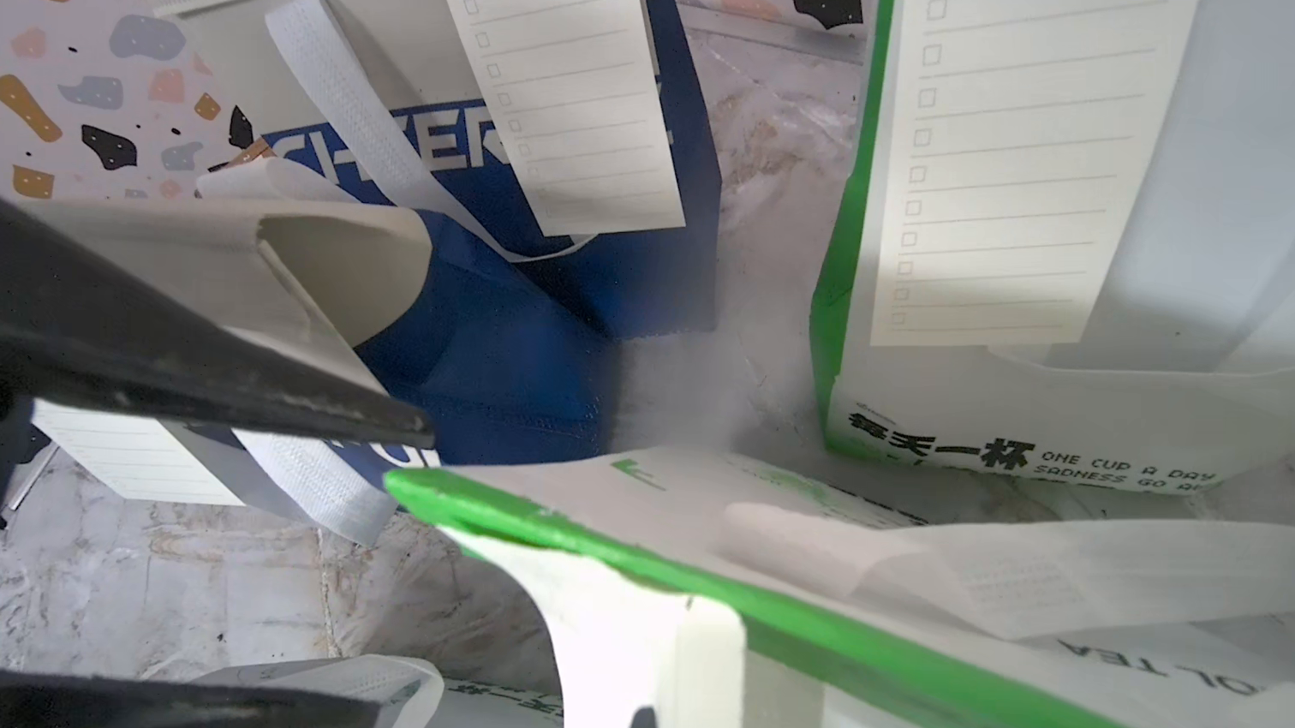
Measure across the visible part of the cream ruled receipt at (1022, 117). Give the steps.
Physical size ≈ 7.3 cm
Edges: (891, 96), (1157, 139)
Size in the image = √((1157 - 891)² + (139 - 96)²) = 269 px
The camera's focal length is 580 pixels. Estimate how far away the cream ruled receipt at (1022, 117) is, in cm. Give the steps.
Depth = focal length × physical size / size in the image = 580 × 7.3 / 269 = 15.7 cm
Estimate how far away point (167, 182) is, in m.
0.582
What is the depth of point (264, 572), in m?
0.421
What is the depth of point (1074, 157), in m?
0.163
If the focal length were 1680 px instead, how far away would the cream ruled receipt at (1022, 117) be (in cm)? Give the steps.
Depth = focal length × physical size / size in the image = 1680 × 7.3 / 269 = 45.6 cm
